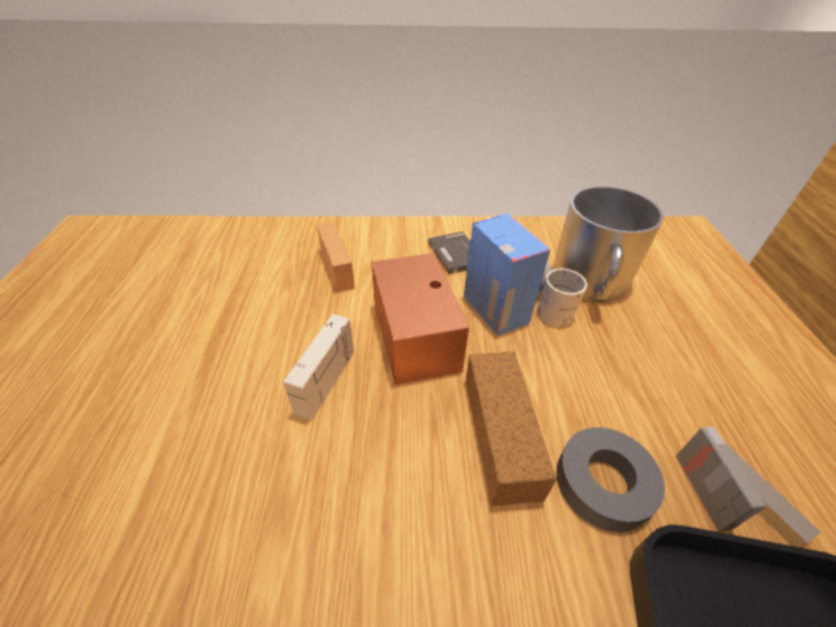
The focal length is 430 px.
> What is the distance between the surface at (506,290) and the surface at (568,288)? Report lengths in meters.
Approx. 0.091 metres.
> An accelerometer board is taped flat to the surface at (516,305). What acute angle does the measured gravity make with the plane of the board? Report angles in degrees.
Approx. 0 degrees.
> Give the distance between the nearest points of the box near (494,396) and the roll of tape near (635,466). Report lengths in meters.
Approx. 0.013 metres.
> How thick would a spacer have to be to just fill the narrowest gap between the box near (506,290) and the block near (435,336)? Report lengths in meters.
Approx. 0.032 metres.
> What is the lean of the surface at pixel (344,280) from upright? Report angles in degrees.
Approx. 0 degrees.
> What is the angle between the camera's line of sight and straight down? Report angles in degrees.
Approx. 45 degrees.
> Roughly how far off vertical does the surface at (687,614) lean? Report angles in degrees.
Approx. 90 degrees.
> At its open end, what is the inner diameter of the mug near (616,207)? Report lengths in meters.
Approx. 0.080 metres.
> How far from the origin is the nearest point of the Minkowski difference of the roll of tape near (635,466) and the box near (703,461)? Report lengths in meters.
Approx. 0.029 metres.
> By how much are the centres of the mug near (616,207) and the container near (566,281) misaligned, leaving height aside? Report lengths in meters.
Approx. 0.078 metres.
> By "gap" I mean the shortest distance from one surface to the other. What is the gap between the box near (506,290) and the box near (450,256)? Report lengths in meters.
Approx. 0.034 metres.
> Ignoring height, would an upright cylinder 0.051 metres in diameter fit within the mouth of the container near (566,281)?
No.
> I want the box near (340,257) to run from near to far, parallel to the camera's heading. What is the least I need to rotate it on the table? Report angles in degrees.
Approx. 22 degrees.
